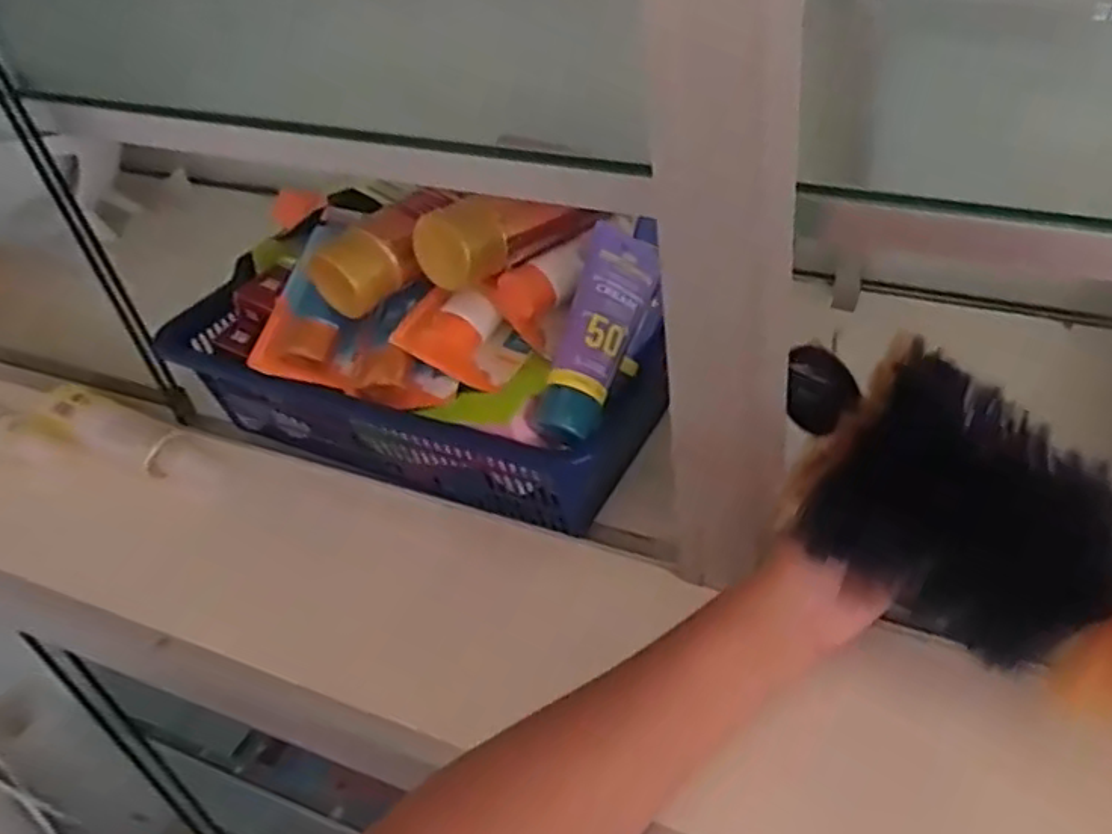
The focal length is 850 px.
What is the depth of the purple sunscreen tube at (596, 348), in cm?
50.0
